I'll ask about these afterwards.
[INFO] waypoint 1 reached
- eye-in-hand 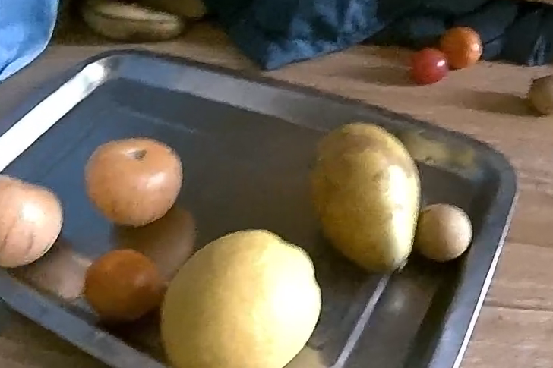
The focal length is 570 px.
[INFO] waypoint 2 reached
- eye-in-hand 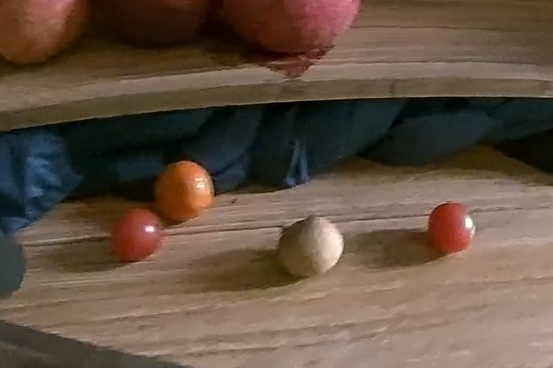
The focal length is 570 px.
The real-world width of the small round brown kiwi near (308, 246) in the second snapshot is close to 31 mm.
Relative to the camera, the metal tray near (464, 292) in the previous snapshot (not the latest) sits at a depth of 241 mm.
